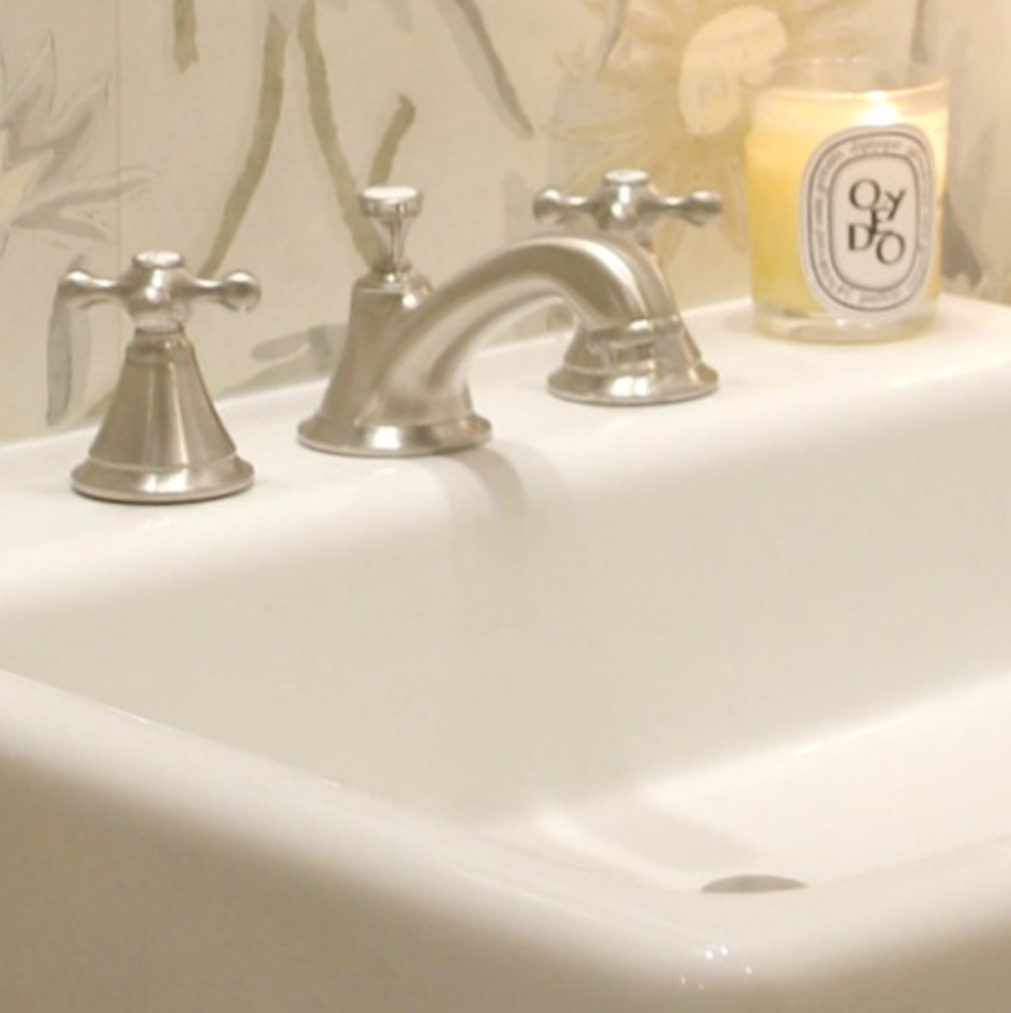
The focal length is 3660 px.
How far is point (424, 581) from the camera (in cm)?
109.9
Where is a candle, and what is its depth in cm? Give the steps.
Location: (847, 199)
Opposite edges: (836, 338), (854, 61)
Apparent size = √((854 - 836)² + (338 - 61)²) = 278 px
Physical size ≈ 9.5 cm
Depth = focal length × physical size / apparent size = 3660 × 9.5 / 278 = 125.1 cm
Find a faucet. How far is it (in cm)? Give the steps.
Location: (464, 314)
Opposite edges: (340, 362), (672, 303)
Apparent size = √((672 - 340)² + (362 - 303)²) = 337 px
Physical size ≈ 10.3 cm
Depth = focal length × physical size / apparent size = 3660 × 10.3 / 337 = 111.9 cm
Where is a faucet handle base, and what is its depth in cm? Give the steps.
Location: (163, 482)
Opposite edges: (73, 484), (252, 479)
Apparent size = √((252 - 73)² + (484 - 479)²) = 179 px
Physical size ≈ 5.3 cm
Depth = focal length × physical size / apparent size = 3660 × 5.3 / 179 = 108.4 cm
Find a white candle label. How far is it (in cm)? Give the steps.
Location: (869, 219)
Opposite edges: (860, 316), (878, 128)
Apparent size = √((878 - 860)² + (316 - 128)²) = 189 px
Physical size ≈ 6.4 cm
Depth = focal length × physical size / apparent size = 3660 × 6.4 / 189 = 123.9 cm
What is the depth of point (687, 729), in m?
1.172
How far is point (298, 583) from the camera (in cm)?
106.8
